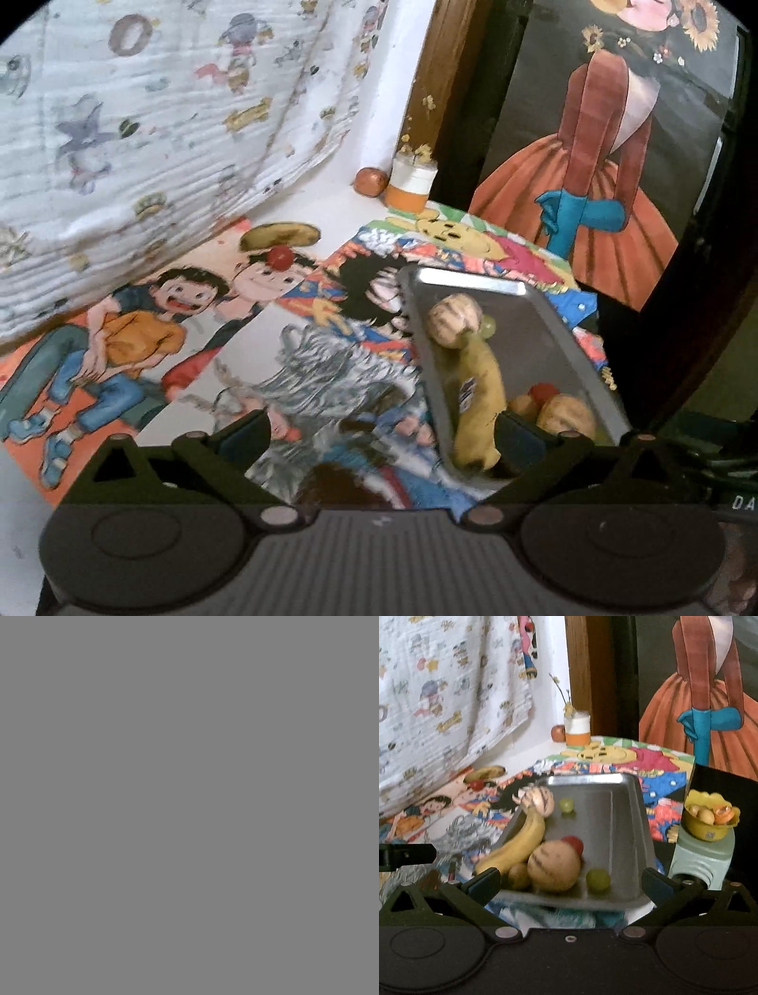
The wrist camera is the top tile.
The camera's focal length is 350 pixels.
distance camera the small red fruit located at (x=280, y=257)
Its depth is about 0.362 meters.
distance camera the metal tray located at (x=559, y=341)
Its depth is about 0.380 meters.
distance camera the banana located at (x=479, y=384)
Its depth is about 0.256 meters.
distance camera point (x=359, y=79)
Its depth is about 0.469 meters.
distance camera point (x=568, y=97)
Its depth is about 0.639 meters.
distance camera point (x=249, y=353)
Its depth is about 0.257 meters.
